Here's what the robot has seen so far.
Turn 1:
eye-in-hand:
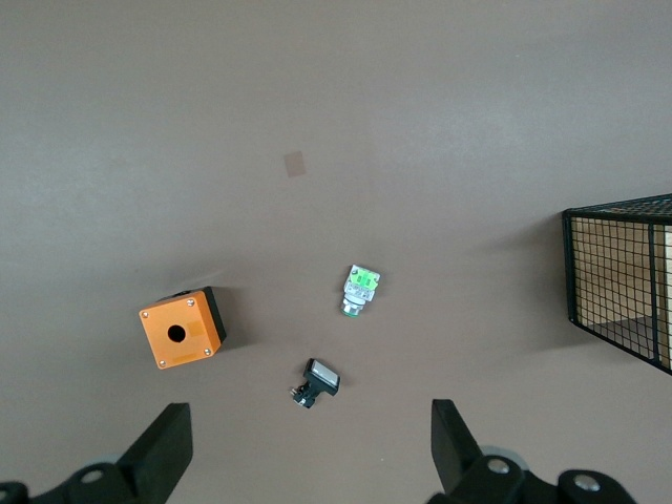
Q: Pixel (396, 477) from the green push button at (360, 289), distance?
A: 29.6 centimeters
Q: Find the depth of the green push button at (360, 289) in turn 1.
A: 52.0 centimeters
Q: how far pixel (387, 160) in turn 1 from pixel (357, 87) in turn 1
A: 9.7 centimeters
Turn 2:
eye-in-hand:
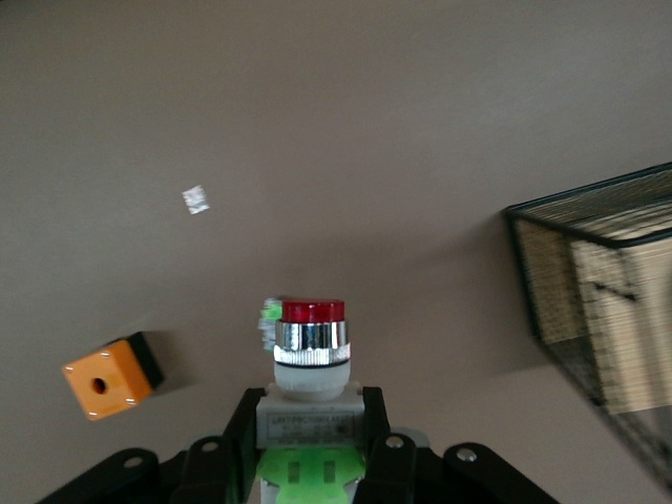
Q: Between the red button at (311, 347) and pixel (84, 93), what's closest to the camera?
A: The red button at (311, 347)
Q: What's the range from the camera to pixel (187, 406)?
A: 55.2 centimeters
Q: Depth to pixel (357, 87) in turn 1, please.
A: 50.8 centimeters
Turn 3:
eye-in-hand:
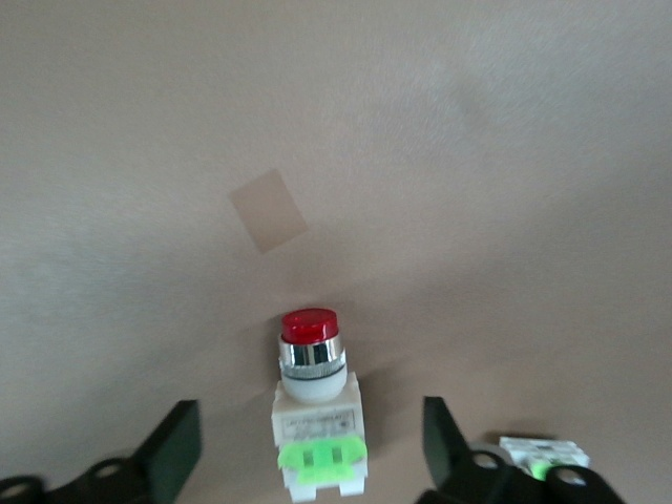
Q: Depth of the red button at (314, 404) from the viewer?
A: 16.3 centimeters
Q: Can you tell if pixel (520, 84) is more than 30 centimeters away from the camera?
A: Nope
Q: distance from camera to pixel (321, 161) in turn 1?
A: 52.0 centimeters
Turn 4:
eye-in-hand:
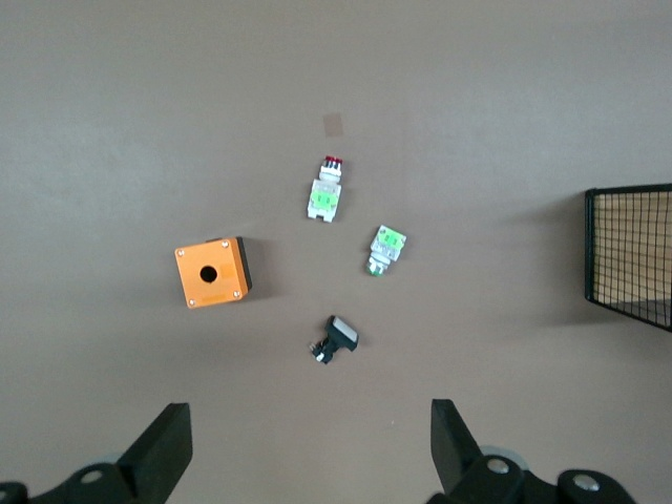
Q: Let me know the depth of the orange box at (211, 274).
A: 51.9 centimeters
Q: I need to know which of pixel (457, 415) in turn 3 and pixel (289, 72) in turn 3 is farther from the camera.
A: Pixel (457, 415) in turn 3
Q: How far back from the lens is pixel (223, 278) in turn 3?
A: 17.7 centimeters
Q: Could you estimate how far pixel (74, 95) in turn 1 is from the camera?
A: 50.3 centimeters
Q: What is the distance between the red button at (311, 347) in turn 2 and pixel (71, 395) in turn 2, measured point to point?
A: 59.3 centimeters
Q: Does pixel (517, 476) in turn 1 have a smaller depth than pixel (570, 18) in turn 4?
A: Yep
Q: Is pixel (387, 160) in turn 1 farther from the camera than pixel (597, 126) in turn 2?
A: Yep
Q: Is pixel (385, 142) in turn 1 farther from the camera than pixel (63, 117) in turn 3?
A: Yep
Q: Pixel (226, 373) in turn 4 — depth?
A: 59.0 centimeters
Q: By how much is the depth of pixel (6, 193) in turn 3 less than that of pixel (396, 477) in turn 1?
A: 42.7 centimeters
